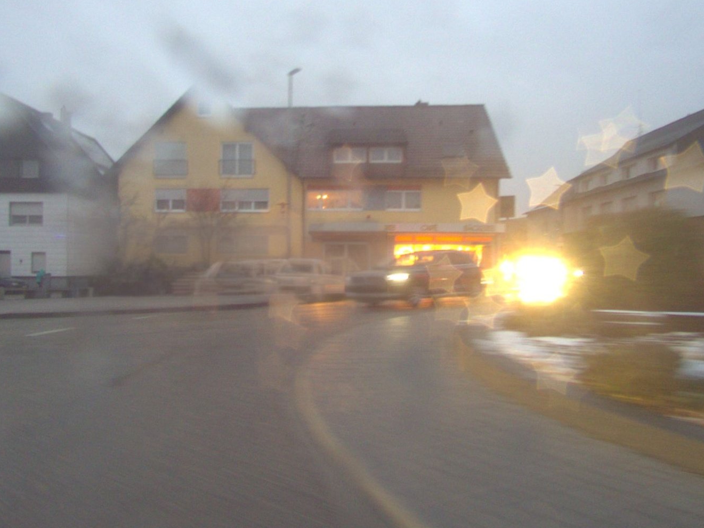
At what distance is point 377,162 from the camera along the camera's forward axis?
32566 millimetres

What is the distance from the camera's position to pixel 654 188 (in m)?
39.2

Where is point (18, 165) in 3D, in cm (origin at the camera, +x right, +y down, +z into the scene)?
(-2185, -627, 3354)

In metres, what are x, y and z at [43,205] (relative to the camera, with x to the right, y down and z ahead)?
(-20.10, -3.70, 33.49)

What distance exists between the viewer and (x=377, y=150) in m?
32.9

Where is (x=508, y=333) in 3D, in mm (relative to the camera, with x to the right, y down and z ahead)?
(2246, 965, 7860)

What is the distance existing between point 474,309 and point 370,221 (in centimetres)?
1945

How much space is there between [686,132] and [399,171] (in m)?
20.4

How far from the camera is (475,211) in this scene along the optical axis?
105 ft

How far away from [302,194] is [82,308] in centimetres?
1896

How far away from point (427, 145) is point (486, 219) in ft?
19.5

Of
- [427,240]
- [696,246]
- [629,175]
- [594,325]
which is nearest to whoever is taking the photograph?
[594,325]

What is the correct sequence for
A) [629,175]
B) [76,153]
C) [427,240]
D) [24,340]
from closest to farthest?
[24,340], [427,240], [76,153], [629,175]

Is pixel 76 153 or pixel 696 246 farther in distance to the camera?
pixel 76 153

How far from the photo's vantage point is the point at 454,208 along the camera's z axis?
1258 inches

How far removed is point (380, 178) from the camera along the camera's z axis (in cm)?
3194

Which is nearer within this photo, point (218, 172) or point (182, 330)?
point (182, 330)

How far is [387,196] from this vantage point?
3237 cm

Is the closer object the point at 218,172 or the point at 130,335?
the point at 130,335

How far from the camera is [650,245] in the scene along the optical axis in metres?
8.85

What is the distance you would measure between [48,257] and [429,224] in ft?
79.9

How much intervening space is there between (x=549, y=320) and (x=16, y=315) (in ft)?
42.0

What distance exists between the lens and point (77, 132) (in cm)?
4314
